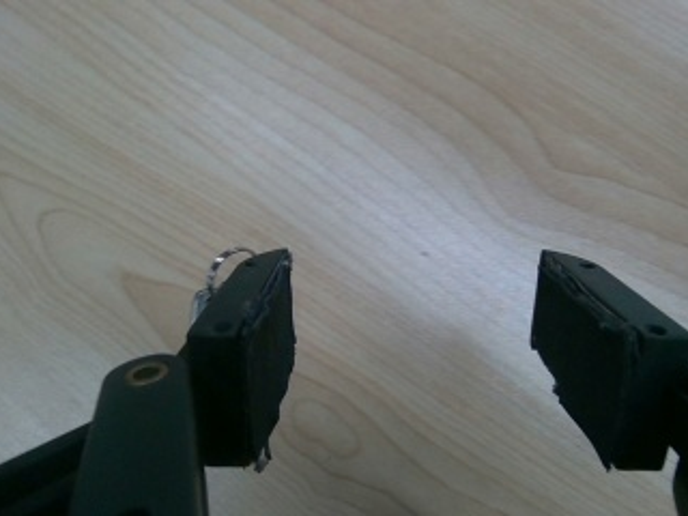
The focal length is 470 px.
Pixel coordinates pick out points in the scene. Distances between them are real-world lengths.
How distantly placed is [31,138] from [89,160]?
0.027 metres

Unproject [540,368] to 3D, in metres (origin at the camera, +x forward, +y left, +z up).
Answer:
(0.149, -0.064, -0.036)

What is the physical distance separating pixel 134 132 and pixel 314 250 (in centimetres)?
8.7

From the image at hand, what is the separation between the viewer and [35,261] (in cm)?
17.8

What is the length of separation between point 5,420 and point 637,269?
0.726 feet

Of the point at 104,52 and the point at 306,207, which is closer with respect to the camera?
the point at 306,207

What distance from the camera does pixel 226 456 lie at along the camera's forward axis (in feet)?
0.241

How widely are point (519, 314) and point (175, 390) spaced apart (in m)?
0.120

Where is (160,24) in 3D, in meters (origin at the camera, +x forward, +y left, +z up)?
(0.196, 0.075, 0.096)

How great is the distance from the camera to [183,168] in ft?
0.589

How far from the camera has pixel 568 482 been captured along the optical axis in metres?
0.140

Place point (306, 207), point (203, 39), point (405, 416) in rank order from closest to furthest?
1. point (405, 416)
2. point (306, 207)
3. point (203, 39)

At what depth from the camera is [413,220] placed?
16.4 centimetres

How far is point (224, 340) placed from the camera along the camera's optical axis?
7.0 centimetres

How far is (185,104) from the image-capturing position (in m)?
0.186

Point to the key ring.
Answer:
(222,261)

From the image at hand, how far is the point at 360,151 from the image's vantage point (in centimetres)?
17.3

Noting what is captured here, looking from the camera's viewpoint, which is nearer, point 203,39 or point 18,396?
point 18,396
